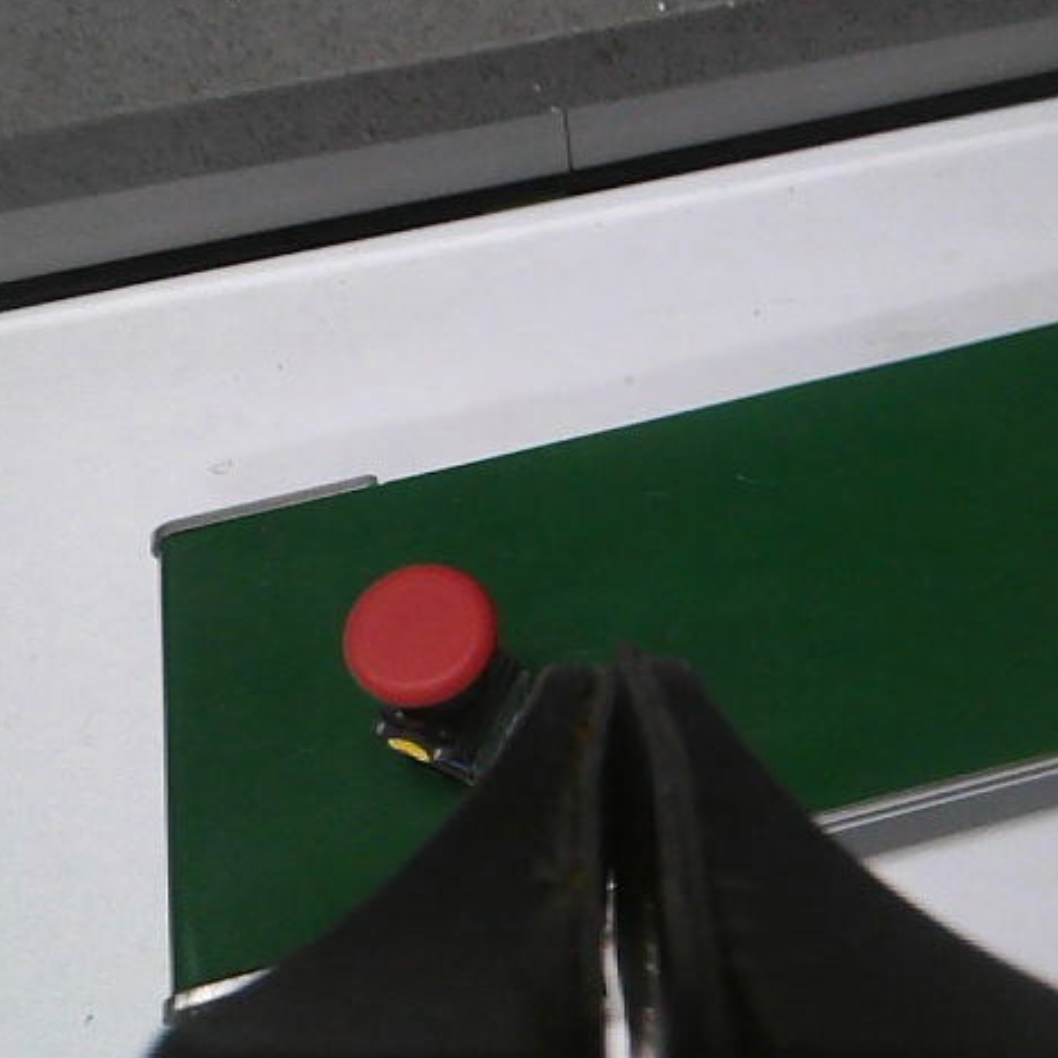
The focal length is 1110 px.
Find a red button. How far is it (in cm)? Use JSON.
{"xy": [421, 623], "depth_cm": 30.5}
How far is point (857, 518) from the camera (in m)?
0.370
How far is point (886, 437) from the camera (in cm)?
38.5
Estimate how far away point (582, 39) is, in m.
0.470
